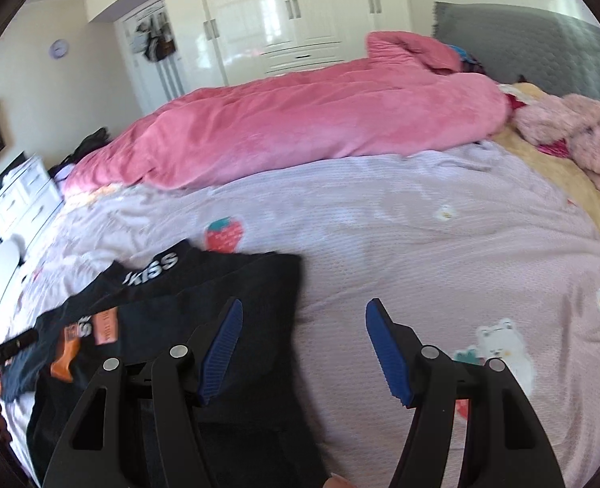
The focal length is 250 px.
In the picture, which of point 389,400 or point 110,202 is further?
point 110,202

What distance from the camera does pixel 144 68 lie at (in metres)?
2.087

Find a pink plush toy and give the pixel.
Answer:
(579, 138)

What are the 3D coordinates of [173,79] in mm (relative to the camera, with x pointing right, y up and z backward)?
(-1627, 2096, -2317)

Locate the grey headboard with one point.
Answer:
(547,46)

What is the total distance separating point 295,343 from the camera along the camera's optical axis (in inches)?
7.69

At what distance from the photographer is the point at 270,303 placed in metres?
0.210

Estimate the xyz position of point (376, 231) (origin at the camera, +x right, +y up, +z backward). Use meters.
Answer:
(0.083, 0.013, -0.260)

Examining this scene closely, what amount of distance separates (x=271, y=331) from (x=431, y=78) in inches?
28.53

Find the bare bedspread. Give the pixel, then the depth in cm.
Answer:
(447,267), 21.4 cm

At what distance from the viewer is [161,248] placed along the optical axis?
31.7 cm

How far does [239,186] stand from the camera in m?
0.369

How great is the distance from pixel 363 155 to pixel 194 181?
0.937 feet

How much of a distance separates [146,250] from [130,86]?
3418 millimetres

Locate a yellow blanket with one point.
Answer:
[563, 170]

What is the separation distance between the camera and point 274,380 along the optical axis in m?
0.164

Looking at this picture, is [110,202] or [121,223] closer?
[121,223]

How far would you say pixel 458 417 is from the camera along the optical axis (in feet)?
0.389

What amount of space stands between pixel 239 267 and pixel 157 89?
346.7 centimetres

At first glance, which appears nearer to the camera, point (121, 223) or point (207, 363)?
point (207, 363)

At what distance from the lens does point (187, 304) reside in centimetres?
23.1
